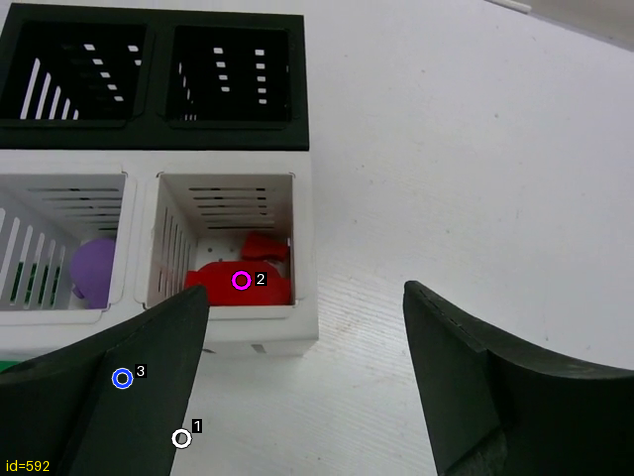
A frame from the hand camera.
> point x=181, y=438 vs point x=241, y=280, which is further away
Point x=181, y=438.
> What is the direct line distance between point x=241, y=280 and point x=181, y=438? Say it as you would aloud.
Fourteen centimetres.
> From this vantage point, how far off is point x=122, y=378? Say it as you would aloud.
Nine centimetres.
